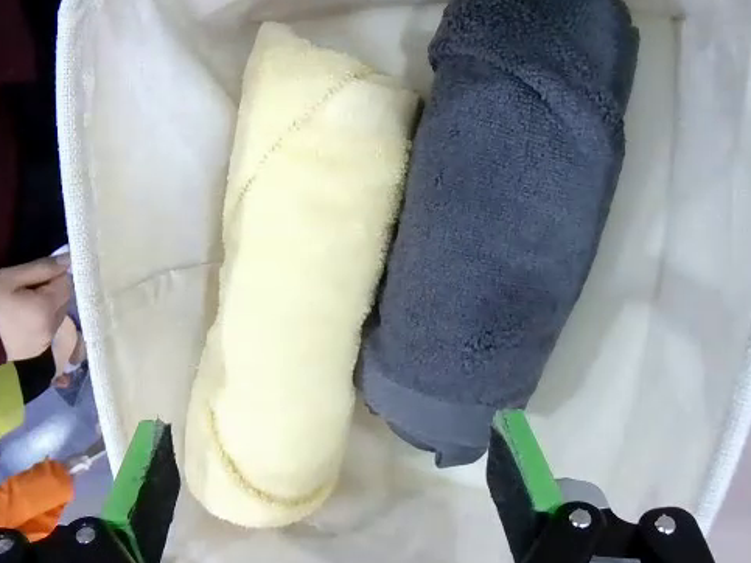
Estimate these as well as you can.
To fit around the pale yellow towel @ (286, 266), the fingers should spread 7 centimetres.
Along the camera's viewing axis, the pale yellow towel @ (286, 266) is 22 centimetres out.
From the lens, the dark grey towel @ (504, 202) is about 18 centimetres away.
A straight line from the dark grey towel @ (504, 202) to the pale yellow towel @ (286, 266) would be 9 centimetres long.
